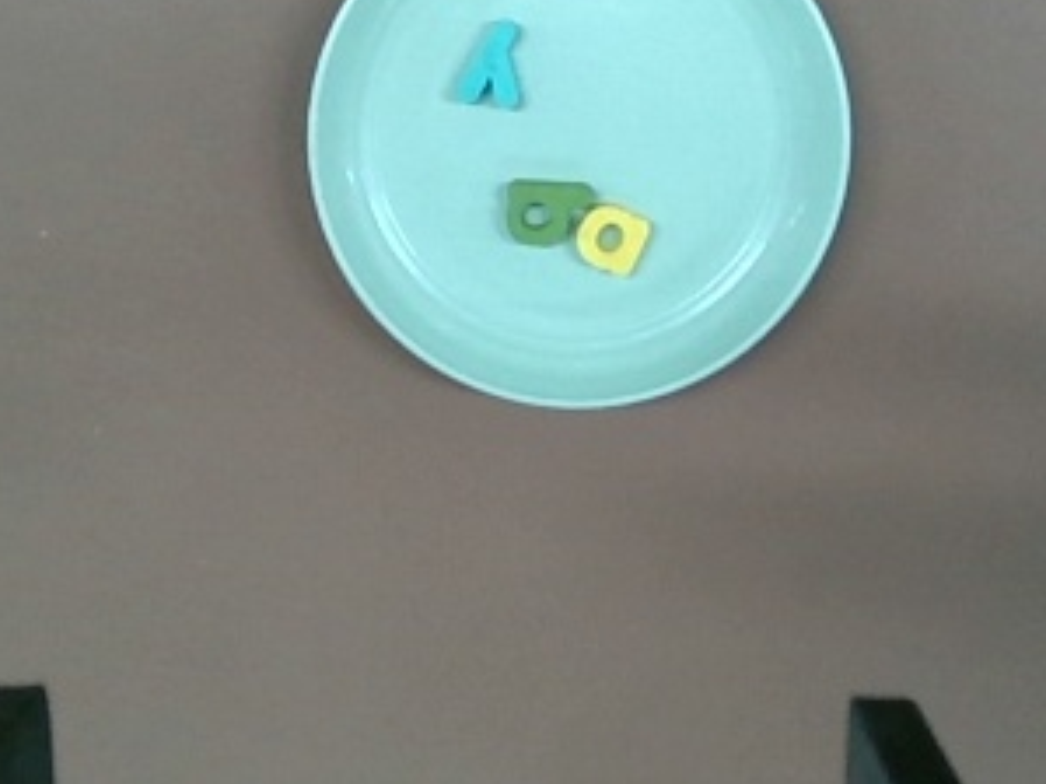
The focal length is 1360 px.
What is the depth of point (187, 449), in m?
0.54
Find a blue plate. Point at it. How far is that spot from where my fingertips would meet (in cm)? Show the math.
Where the fingertips would meet: at (461, 726), depth ≈ 16.4 cm
Blue plate: at (669, 78), depth ≈ 50.9 cm
Ahead = object depth - fingertip depth = 50.9 - 16.4 = 34.5 cm
Right of the fingertips ≈ 5.5 cm
Down from the fingertips ≈ -11.8 cm
Total distance = sqrt(ahead^2 + right^2 + down^2) = sqrt(34.5^2 + 5.5^2 + (-11.8)^2) = 36.9 cm
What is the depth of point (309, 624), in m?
0.56
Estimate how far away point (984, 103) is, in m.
0.52
